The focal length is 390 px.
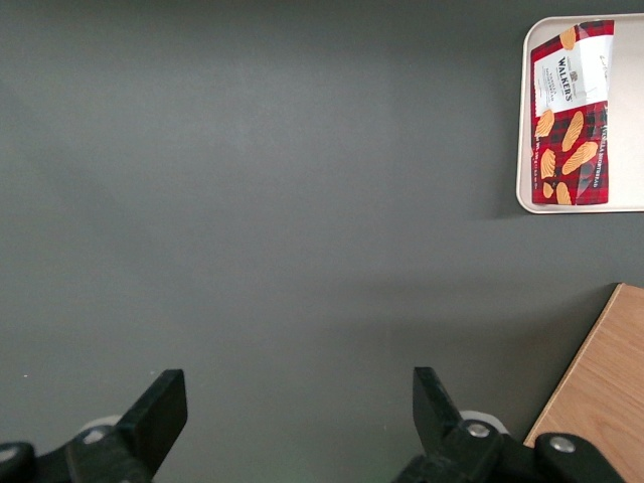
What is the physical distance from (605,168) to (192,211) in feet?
1.80

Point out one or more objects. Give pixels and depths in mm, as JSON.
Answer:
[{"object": "box", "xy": [572, 112], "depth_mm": 483}, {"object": "tray", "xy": [628, 121], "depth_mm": 550}]

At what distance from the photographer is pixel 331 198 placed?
57.7 centimetres

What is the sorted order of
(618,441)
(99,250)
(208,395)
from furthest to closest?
1. (208,395)
2. (99,250)
3. (618,441)

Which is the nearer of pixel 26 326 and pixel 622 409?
pixel 622 409

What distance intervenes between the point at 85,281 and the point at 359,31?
21.78 inches

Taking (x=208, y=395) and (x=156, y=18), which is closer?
(x=156, y=18)

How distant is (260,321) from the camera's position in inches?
24.06

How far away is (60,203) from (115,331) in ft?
0.70

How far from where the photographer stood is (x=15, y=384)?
0.64 metres

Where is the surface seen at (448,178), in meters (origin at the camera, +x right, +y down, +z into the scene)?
(0.180, -0.100, 0.569)

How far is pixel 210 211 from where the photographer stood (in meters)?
0.58

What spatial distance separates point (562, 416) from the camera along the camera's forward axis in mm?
586

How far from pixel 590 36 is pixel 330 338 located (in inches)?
20.15

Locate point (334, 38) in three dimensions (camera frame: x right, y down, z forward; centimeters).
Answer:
(1.3, -28.9, 54.0)

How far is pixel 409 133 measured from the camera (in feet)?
1.83

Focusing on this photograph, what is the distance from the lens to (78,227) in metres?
0.59

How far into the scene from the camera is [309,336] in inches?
24.17
